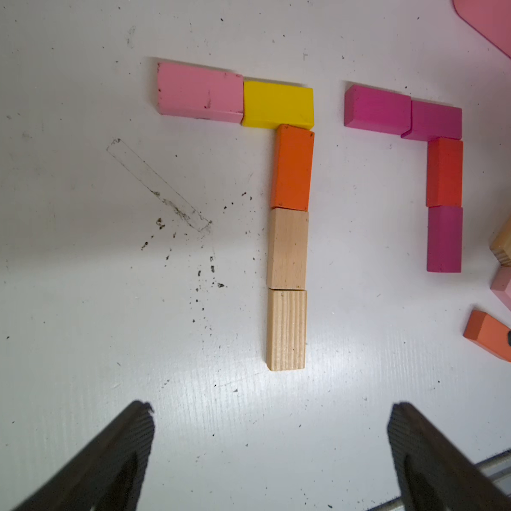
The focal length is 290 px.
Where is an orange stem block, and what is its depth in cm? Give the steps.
Position in the image: (291, 167)
Edge pixels: (273, 166), (312, 169)
Span in the image = √((312 - 273)² + (169 - 166)²) = 39 px
Physical span ≈ 3.1 cm
Depth = focal length · physical span / span in the image = 290 · 3.1 / 39 = 23.1 cm
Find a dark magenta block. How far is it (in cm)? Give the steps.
Position in the image: (443, 239)
Edge pixels: (427, 239), (461, 240)
Span in the image = √((461 - 427)² + (240 - 239)²) = 34 px
Physical span ≈ 3.1 cm
Depth = focal length · physical span / span in the image = 290 · 3.1 / 34 = 26.4 cm
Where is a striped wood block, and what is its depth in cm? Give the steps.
Position in the image: (286, 329)
Edge pixels: (267, 329), (306, 330)
Span in the image = √((306 - 267)² + (330 - 329)²) = 39 px
Physical span ≈ 3.1 cm
Depth = focal length · physical span / span in the image = 290 · 3.1 / 39 = 23.1 cm
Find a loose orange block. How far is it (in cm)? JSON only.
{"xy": [488, 333], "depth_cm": 28.9}
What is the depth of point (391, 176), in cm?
26.8
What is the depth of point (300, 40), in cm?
23.8
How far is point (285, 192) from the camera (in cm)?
22.3
